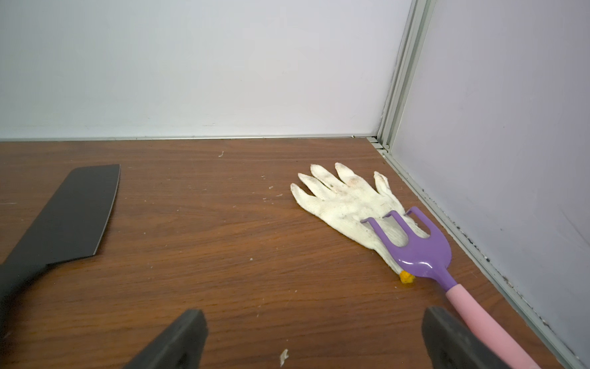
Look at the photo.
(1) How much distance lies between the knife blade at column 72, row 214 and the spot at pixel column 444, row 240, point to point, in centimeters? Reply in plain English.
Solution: About 44.0 cm.
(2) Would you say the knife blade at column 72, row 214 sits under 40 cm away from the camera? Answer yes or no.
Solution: yes
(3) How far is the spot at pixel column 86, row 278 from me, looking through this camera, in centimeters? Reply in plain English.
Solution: Depth: 21.6 cm.
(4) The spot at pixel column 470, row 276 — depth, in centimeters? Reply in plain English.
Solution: Looks like 24.1 cm.
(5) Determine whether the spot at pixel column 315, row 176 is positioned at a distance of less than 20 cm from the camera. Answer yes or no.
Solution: no
